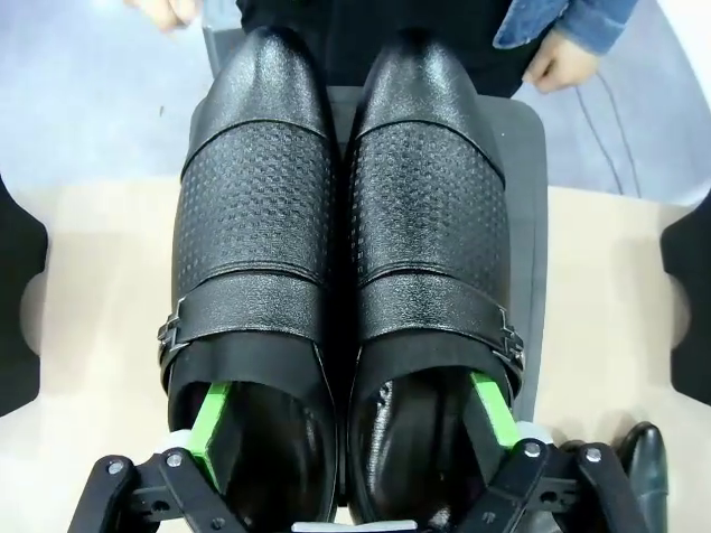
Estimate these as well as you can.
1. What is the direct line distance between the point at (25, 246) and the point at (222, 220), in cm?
28.0cm
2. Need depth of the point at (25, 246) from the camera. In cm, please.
27.7cm
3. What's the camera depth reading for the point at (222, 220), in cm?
14.5cm
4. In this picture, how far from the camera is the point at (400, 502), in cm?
11.6cm
